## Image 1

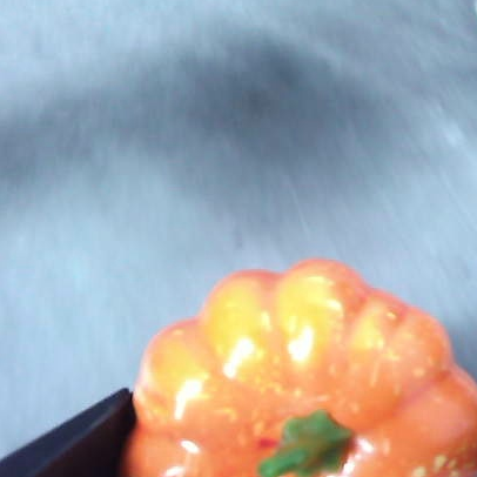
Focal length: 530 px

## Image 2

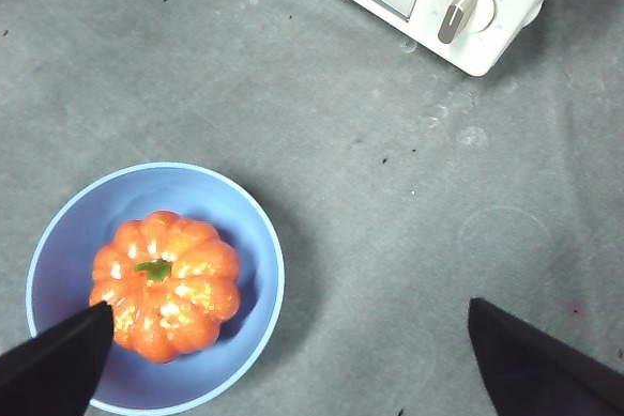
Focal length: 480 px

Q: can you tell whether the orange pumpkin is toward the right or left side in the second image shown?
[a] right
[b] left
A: [b] left
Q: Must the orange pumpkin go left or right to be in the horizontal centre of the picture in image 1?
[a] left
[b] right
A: [a] left
